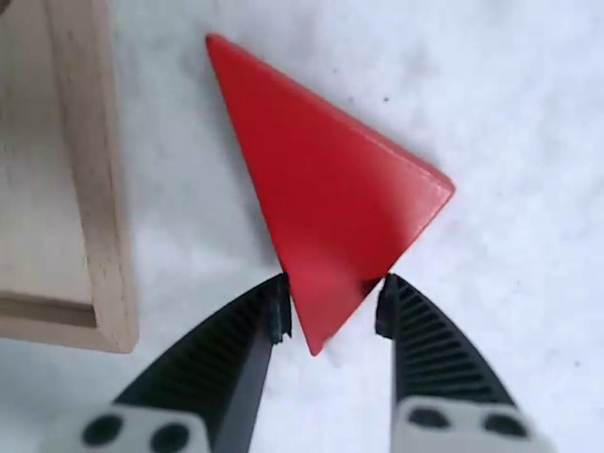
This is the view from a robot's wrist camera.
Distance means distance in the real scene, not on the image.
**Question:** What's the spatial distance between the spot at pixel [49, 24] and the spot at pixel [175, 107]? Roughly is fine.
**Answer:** 0.03 metres

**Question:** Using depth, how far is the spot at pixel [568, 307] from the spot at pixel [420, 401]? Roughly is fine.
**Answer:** 0.08 metres

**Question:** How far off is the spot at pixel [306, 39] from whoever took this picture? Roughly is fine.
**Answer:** 0.10 metres

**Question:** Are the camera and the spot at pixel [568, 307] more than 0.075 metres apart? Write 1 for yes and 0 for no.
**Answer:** 1

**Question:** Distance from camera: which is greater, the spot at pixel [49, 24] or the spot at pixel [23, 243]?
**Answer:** the spot at pixel [23, 243]

